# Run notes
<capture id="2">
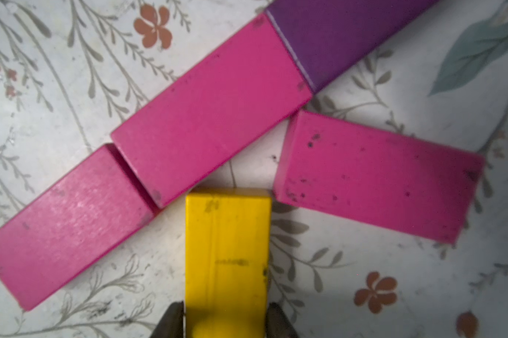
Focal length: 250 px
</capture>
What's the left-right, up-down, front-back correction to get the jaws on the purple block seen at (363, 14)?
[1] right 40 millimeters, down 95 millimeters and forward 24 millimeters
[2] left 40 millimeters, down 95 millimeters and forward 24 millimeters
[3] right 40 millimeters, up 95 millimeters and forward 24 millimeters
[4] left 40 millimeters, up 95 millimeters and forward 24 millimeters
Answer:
[3]
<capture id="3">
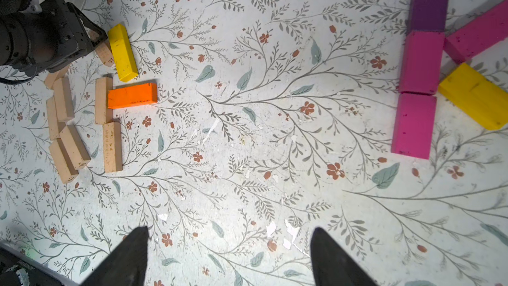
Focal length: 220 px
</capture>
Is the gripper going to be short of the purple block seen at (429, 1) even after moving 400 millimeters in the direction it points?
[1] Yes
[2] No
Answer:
[2]
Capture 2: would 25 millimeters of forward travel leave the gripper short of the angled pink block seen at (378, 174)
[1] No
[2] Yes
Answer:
[1]
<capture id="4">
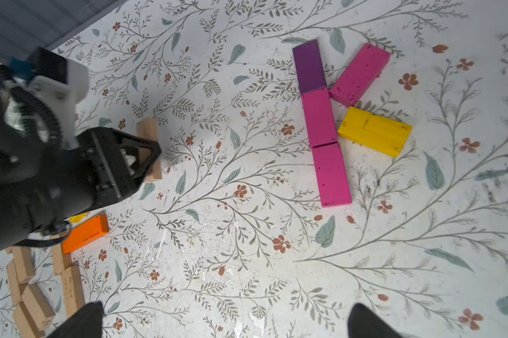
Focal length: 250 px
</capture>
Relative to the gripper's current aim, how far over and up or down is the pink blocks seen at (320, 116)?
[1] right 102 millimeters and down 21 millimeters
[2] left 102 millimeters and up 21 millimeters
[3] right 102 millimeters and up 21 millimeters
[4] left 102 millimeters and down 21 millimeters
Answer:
[3]
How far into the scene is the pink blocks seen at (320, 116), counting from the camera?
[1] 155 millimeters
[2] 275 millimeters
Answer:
[2]
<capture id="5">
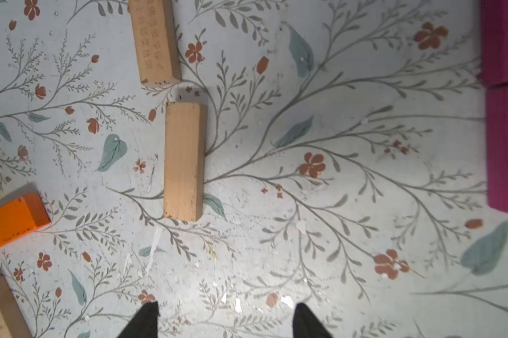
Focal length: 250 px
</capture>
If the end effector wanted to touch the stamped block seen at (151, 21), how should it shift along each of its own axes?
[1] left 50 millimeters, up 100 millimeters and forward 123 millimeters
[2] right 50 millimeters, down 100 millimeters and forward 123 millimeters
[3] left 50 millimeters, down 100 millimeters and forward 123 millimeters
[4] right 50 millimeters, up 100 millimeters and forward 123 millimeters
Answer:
[1]
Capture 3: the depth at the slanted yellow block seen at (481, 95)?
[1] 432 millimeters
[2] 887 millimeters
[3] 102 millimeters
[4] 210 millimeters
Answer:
[4]
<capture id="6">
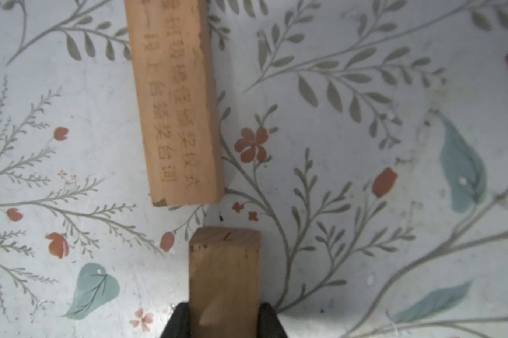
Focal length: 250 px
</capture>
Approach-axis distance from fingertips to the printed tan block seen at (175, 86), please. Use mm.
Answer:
21 millimeters
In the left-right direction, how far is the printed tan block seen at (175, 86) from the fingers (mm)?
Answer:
left 17 millimeters
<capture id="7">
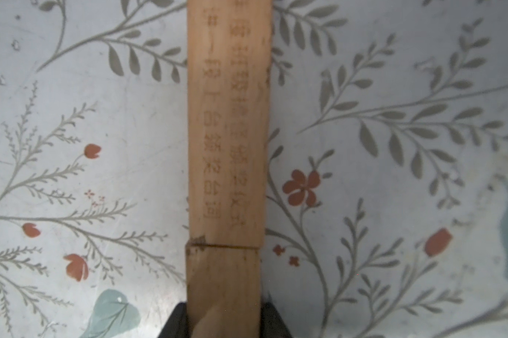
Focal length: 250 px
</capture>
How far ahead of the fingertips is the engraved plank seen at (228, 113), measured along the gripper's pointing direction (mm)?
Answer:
10 millimeters
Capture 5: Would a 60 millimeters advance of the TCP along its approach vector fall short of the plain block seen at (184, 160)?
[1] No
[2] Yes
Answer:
[2]
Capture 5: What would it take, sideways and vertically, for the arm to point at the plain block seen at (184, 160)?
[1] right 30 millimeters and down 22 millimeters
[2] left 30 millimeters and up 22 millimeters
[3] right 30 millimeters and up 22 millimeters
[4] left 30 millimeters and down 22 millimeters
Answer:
[2]
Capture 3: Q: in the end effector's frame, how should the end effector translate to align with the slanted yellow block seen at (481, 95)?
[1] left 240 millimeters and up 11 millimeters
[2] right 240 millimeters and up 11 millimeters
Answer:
[2]
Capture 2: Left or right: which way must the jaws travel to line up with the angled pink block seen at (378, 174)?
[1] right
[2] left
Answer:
[1]
